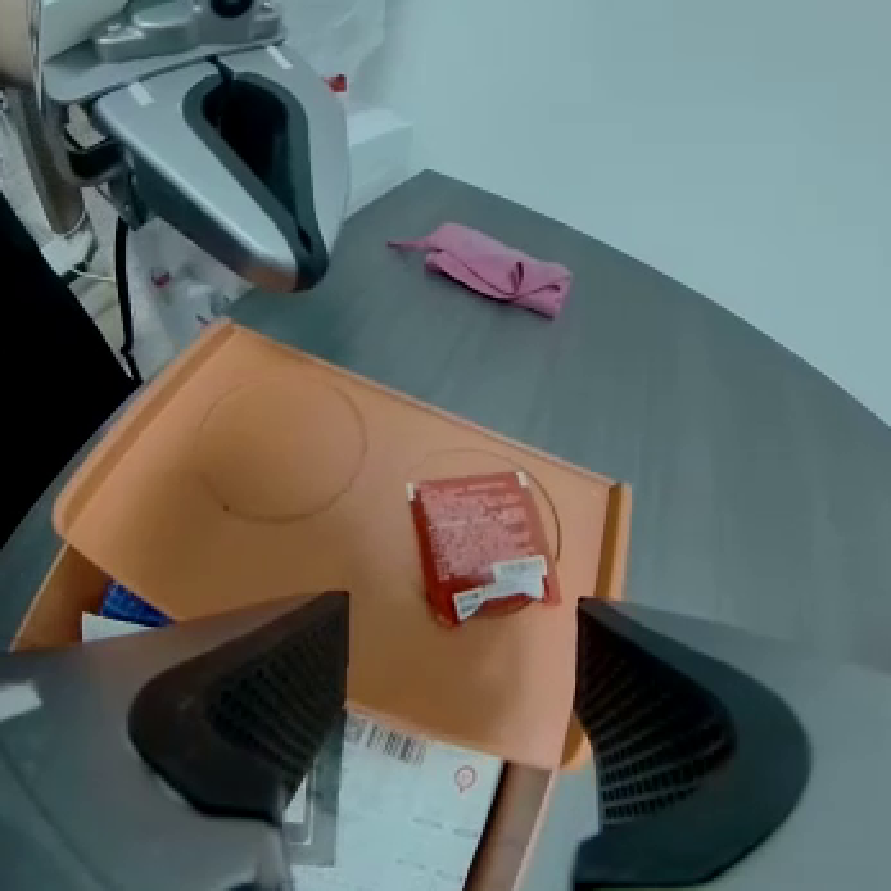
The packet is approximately 55 millimetres in width.
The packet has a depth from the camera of 160 millimetres.
